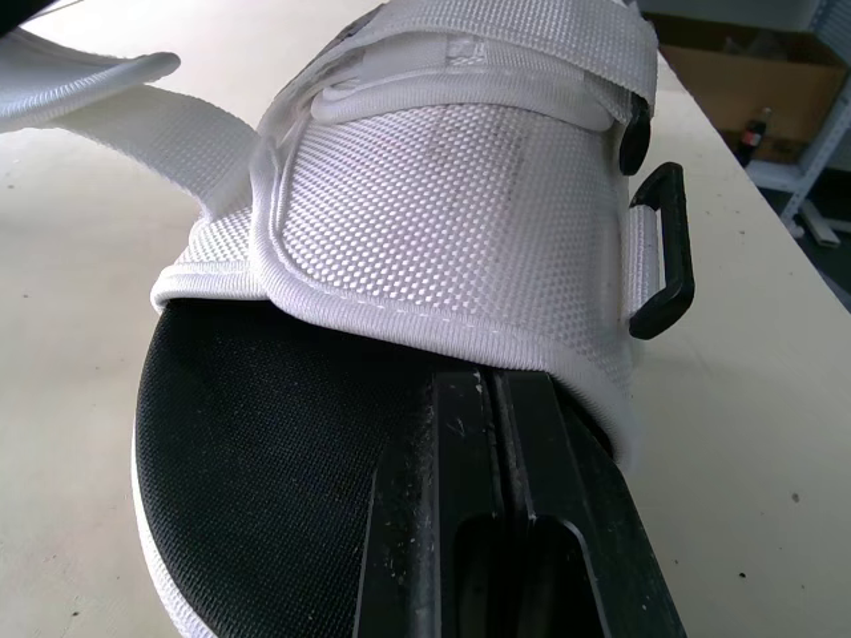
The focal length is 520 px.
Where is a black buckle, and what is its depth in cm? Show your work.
Pixel: (636, 136)
Endpoints: (627, 174), (645, 100)
Span in the image = √((645 − 627)² + (174 − 100)²) = 76 px
Real span ≈ 1.7 cm
Distance = focal length × real span / span in the image = 520 × 1.7 / 76 = 11.6 cm
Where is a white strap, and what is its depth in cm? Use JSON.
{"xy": [93, 96], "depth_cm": 9.8}
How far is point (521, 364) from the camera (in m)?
0.081
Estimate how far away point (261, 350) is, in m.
0.109
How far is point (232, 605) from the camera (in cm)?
8.0
